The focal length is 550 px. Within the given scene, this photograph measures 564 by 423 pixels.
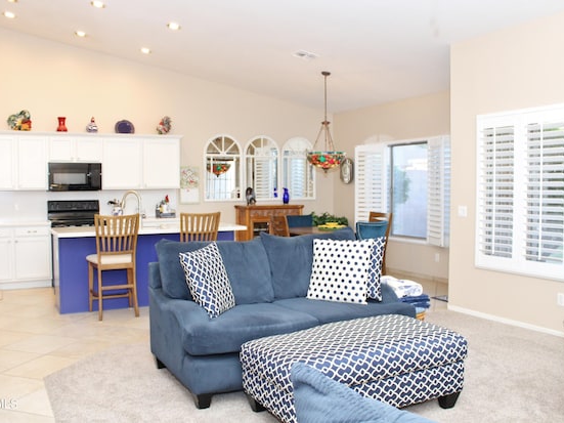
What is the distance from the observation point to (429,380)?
3.24 m

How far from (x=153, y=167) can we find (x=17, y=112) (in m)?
2.04

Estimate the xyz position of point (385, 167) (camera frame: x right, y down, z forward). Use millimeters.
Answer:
(1635, -696, 8758)

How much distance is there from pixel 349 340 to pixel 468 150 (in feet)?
11.2

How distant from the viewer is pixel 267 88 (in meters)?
9.10

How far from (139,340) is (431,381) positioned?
108 inches

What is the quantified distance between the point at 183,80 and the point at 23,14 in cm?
261

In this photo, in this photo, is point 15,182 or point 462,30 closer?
point 462,30

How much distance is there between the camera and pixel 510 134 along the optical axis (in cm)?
540

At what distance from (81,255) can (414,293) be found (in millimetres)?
3609

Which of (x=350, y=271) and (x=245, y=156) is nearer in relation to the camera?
(x=350, y=271)

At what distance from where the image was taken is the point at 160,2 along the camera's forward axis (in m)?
5.95

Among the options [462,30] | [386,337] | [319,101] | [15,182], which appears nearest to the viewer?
[386,337]

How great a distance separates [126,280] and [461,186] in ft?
12.6

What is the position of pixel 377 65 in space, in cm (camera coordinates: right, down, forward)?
(120, -185, 698)

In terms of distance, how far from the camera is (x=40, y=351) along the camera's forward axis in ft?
15.1

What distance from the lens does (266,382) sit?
3087mm

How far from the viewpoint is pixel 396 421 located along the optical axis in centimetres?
104

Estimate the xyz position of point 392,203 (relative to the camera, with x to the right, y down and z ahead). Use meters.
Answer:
(1.75, -0.13, 8.78)

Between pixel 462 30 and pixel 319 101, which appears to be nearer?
pixel 462 30

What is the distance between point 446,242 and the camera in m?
7.34

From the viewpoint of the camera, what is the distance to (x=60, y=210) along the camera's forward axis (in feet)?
26.6

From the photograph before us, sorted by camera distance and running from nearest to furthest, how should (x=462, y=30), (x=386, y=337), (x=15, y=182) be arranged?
1. (x=386, y=337)
2. (x=462, y=30)
3. (x=15, y=182)
